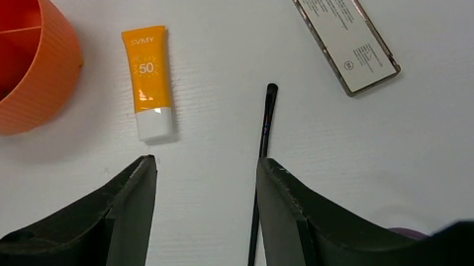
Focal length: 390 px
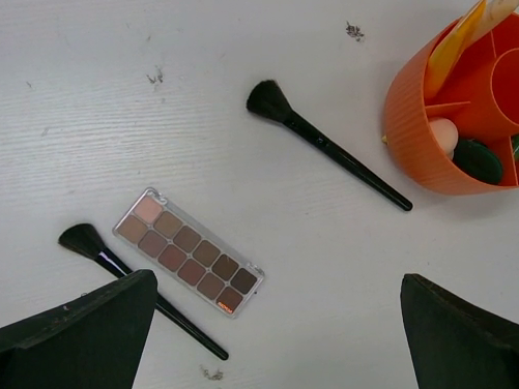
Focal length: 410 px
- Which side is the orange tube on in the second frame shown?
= right
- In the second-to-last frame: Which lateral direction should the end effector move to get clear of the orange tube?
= right
